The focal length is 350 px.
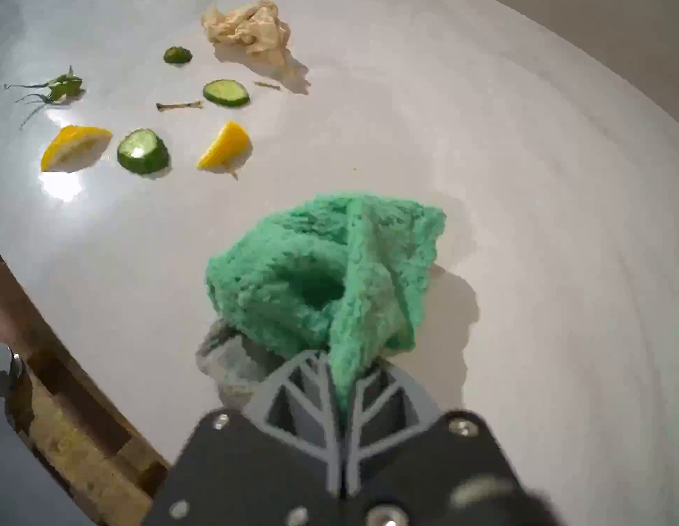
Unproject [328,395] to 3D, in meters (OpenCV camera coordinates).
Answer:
(-0.003, 0.033, 0.083)

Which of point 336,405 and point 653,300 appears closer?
point 336,405

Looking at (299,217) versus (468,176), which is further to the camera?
(468,176)

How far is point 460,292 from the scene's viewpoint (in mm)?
176

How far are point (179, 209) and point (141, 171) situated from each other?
3.4cm

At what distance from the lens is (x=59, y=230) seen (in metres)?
0.145

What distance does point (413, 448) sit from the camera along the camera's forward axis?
0.063 metres

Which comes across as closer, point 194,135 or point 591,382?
point 591,382

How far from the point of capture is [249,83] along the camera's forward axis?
0.239 metres

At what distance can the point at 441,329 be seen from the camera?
0.161m

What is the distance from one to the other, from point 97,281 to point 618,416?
10.27 inches

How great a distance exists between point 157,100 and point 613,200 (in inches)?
14.44

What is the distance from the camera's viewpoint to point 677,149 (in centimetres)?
41.0

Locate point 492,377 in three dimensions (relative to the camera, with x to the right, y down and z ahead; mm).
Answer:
(71, 53, 153)

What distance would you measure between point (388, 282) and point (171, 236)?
10.9 cm

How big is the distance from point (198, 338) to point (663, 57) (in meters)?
1.032

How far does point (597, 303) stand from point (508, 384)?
0.097 metres

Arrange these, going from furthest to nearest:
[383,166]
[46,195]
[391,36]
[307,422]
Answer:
[391,36] → [383,166] → [46,195] → [307,422]

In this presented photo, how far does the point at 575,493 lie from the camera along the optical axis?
0.129 meters

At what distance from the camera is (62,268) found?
13.6 centimetres

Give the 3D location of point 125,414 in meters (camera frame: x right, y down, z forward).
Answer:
(-0.077, 0.054, 0.114)

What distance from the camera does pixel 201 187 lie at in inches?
6.97

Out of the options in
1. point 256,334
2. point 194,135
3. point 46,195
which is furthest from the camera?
point 194,135
